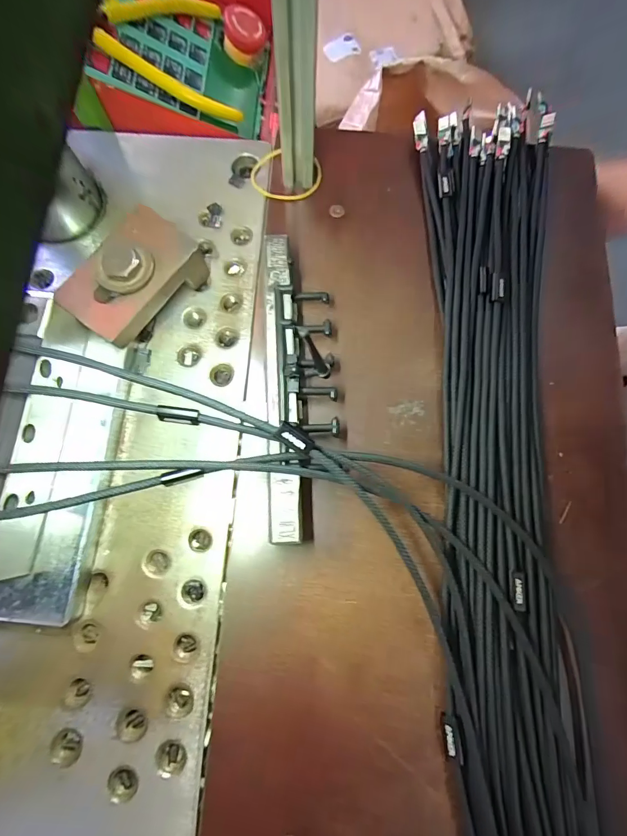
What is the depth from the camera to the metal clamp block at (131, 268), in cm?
22.5
